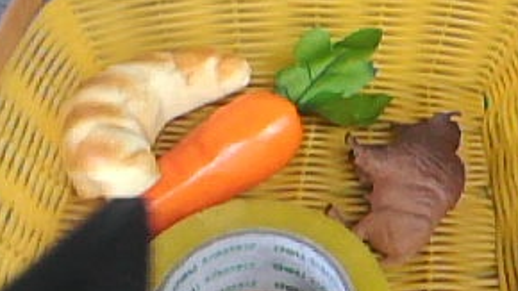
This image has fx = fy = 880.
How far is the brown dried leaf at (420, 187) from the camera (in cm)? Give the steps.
Real span ~ 4.7 cm
Opposite edges: (367, 190), (465, 185)
Span in pixels = sqrt((465 - 367)**2 + (190 - 185)**2) = 98 px
Distance = focal length * real span / span in pixels = 880 * 4.7 / 98 = 42.2 cm
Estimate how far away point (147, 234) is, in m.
0.109
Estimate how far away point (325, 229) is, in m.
0.373
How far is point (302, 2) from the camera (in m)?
0.483
